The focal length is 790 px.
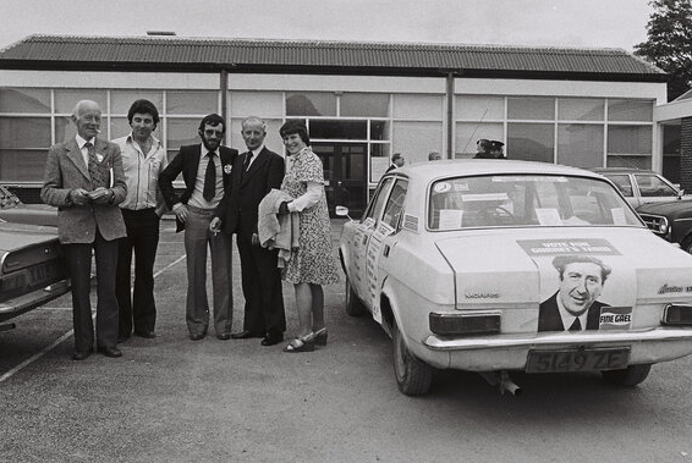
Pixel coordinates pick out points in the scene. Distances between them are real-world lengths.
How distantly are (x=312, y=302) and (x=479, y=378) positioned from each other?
165cm

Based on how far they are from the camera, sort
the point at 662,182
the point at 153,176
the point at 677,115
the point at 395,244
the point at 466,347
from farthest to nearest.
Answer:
the point at 677,115 > the point at 662,182 > the point at 153,176 > the point at 395,244 > the point at 466,347

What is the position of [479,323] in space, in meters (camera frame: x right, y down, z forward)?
(0.73, 0.50, 4.32)

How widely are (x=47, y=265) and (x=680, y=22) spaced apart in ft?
174

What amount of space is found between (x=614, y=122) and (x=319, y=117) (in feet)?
30.7

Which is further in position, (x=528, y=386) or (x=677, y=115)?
(x=677, y=115)

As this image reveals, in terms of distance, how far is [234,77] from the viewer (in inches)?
954

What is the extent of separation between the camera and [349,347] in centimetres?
670

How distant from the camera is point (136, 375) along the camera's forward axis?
19.0 ft

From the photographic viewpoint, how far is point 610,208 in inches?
214

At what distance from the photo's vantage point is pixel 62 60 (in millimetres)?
23996

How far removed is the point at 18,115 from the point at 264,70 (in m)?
7.53

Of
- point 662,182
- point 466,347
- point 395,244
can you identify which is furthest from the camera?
point 662,182

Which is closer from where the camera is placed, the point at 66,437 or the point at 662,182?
the point at 66,437

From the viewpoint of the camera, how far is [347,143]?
24.5m

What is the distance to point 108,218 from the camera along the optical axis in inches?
248

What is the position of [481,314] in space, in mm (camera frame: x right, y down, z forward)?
(740, 456, 4325)

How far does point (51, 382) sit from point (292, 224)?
214cm

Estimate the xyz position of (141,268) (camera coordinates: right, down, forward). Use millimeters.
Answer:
(-1777, 320, 6944)

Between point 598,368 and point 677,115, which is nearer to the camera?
point 598,368

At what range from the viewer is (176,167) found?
6838 millimetres

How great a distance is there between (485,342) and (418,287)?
1.78ft

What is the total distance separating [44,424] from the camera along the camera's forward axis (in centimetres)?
467
